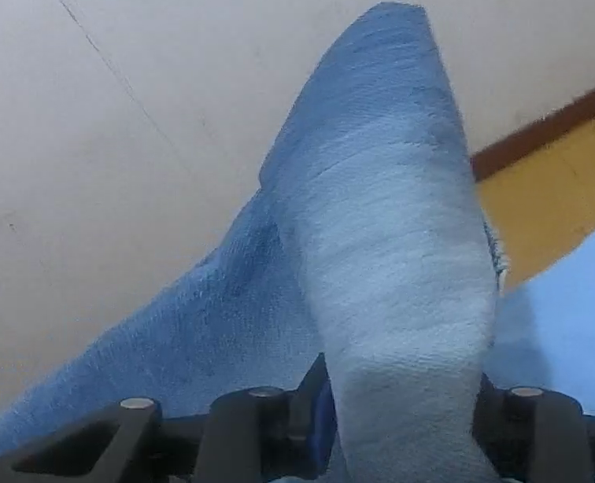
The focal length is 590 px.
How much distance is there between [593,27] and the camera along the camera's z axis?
48.20 inches

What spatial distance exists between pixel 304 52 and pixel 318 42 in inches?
1.34

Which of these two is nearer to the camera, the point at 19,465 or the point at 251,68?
the point at 19,465

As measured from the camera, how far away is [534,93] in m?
1.307

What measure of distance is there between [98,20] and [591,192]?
1041 mm

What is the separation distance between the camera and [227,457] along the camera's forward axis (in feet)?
0.255

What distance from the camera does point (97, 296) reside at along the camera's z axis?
1.319m

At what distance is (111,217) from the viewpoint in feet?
3.960

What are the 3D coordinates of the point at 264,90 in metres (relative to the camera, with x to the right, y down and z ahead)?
(-0.071, -0.296, 1.141)

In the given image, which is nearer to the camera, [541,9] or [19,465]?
[19,465]

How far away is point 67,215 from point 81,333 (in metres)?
0.339

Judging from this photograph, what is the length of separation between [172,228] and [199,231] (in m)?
0.062

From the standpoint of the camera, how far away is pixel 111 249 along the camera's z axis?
4.109 feet

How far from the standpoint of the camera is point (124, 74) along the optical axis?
3.416 feet

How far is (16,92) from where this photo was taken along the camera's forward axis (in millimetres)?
992

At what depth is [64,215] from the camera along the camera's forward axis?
3.844ft

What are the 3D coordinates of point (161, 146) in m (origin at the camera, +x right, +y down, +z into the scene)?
(-0.274, -0.187, 1.150)

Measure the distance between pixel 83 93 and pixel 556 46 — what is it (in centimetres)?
103.9

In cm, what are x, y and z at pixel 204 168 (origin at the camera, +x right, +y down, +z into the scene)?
(-19.5, -15.0, 121.0)

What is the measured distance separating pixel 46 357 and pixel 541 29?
4.711 ft
